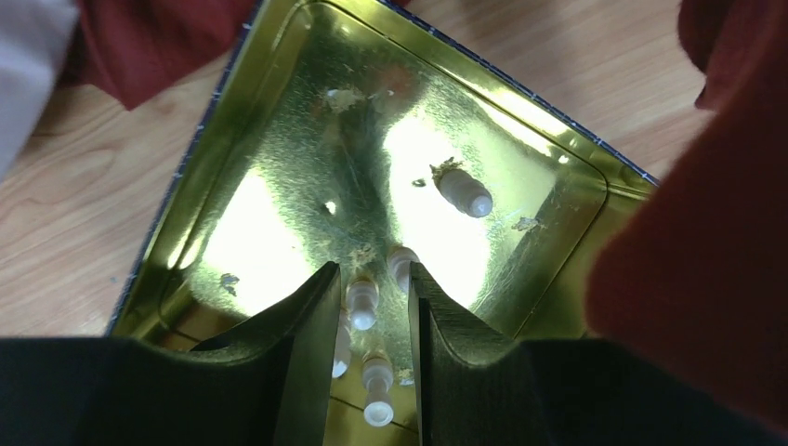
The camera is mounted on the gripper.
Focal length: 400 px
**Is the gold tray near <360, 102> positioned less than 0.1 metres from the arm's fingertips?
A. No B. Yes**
B

